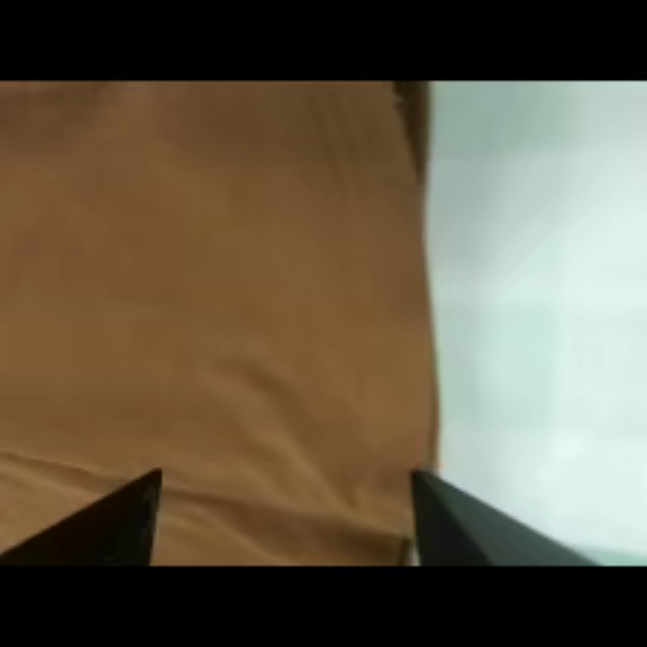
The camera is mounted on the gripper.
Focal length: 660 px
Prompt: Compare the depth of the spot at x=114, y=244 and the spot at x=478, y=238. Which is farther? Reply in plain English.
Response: Probably the spot at x=114, y=244.

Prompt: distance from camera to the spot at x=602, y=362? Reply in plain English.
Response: 0.187 m.

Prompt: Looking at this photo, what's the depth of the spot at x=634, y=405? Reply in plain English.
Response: I'd say 0.188 m.

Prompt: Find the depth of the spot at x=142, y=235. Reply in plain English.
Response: The depth is 0.235 m.

